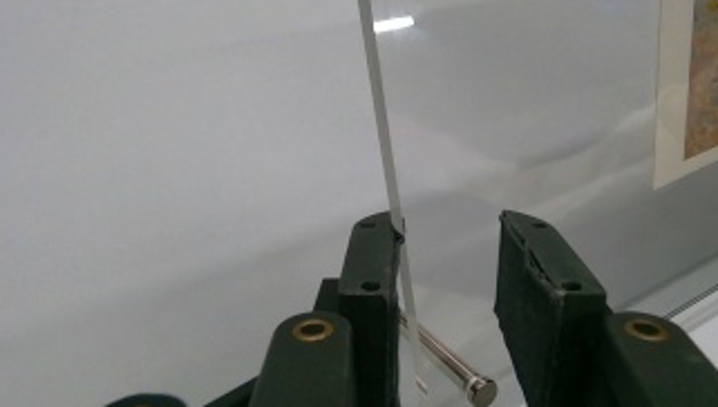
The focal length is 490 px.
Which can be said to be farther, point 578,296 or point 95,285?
point 95,285

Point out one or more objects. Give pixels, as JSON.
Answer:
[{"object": "metal pin", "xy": [443, 365]}, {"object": "sheet", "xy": [383, 126]}]

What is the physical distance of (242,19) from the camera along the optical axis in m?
0.281

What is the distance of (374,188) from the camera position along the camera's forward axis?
204 millimetres

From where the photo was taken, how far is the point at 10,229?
0.581ft

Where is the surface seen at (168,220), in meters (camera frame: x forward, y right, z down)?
(0.185, -0.070, 0.006)

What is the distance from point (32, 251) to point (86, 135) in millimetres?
59

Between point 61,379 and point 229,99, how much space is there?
136 mm

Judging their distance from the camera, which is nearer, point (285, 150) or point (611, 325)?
point (611, 325)

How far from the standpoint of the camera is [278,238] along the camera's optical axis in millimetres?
184

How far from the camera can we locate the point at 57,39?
0.828 ft

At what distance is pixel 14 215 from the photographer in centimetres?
18.1

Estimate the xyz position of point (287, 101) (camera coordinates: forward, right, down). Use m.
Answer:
(0.237, -0.033, -0.048)

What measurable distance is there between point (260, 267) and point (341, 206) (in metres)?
0.041

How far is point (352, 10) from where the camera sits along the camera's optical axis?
0.300m

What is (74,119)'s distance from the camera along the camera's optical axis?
0.216m

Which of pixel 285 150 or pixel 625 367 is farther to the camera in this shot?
pixel 285 150

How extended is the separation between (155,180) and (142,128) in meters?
0.032
